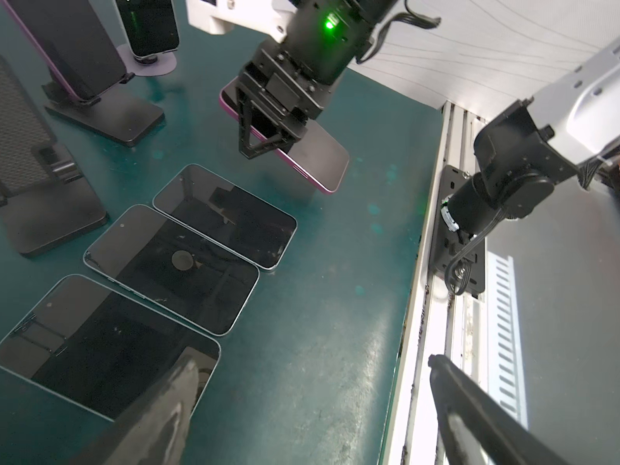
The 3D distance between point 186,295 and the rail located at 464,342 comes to 289 mm.
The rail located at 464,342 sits 284 mm from the camera.
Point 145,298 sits 232 mm from the camera.
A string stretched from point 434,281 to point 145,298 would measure 306 mm.
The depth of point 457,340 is 285 mm.
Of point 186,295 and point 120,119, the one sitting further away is point 120,119.
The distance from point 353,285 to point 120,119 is 338 mm.
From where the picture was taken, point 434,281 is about 315 mm away.
